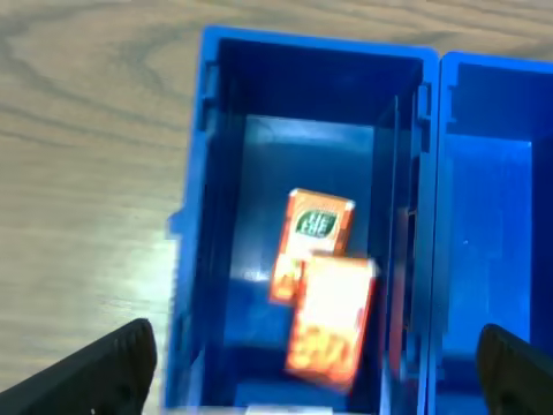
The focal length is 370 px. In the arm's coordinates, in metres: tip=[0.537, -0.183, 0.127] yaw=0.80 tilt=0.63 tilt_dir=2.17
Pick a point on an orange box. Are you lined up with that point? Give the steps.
Orange box: pixel (336, 281)
Going straight down, the gripper lands at: (293, 310)
Error right in the image ≈ 0.020 m
Error up in the image ≈ 0.014 m
Image right, in the arm's axes = (cos(yaw), sin(yaw)) = (cos(0.80), sin(0.80)) = (0.697, 0.717)
Image up, in the arm's axes = (-sin(yaw), cos(yaw)) = (-0.717, 0.697)
Move = error right * image right + error up * image up = 0.020 * (0.697, 0.717) + 0.014 * (-0.717, 0.697) = (0.004, 0.024) m
Target = tip + move = (0.537, -0.183) + (0.004, 0.024) = (0.541, -0.159) m
Length of the move = sqrt(0.004^2 + 0.024^2) = 0.024 m
Lined up (within 0.02 m)? 0.024 >= 0.02, so no
